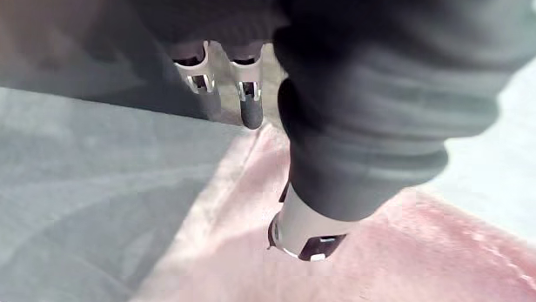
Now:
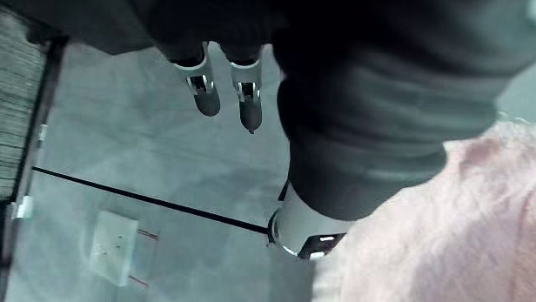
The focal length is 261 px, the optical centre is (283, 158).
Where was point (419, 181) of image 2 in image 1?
on the gripper
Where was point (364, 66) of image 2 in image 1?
on the gripper
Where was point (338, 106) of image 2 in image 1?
on the gripper
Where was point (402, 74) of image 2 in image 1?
on the gripper
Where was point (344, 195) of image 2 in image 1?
on the gripper
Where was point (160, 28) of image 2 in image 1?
on the gripper
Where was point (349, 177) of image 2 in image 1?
on the gripper
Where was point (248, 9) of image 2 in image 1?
on the gripper
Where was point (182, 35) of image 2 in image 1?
on the gripper
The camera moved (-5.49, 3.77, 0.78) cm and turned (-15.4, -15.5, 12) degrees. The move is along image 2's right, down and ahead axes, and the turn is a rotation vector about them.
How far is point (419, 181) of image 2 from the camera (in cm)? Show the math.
Same point in image 1: it moves with the camera, so can't triangulate
Depth by eye: about 7.1 cm
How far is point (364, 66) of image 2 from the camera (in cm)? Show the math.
Same point in image 1: it moves with the camera, so can't triangulate
Depth by eye: about 5.4 cm
